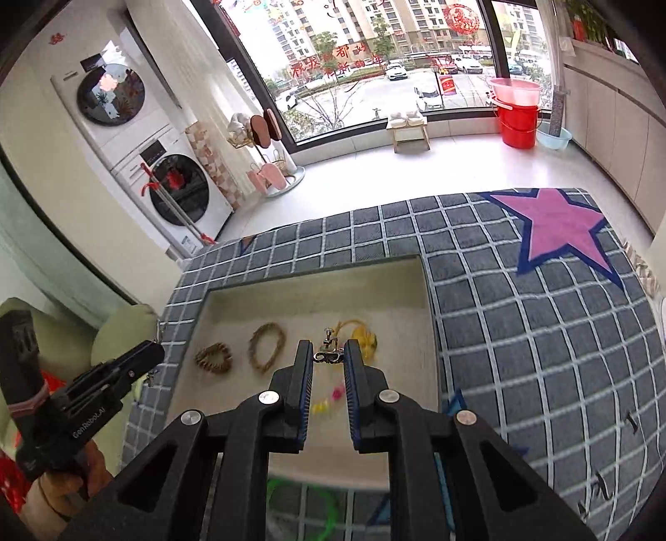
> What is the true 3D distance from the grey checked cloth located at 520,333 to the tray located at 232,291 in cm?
approx. 34.2 centimeters
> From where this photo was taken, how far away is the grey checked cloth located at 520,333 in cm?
approx. 18.4 centimeters
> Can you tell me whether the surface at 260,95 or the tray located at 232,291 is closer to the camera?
the tray located at 232,291
